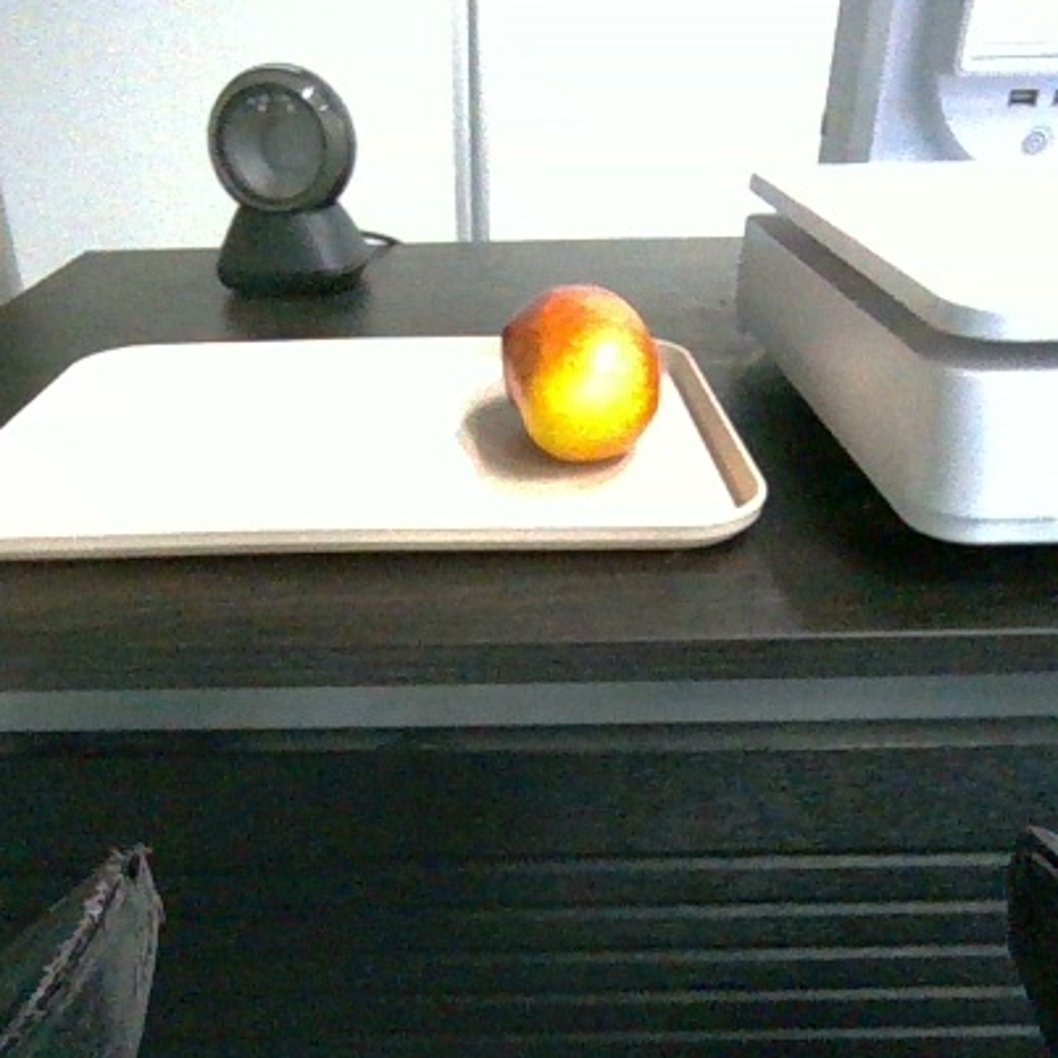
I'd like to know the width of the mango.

6.4cm

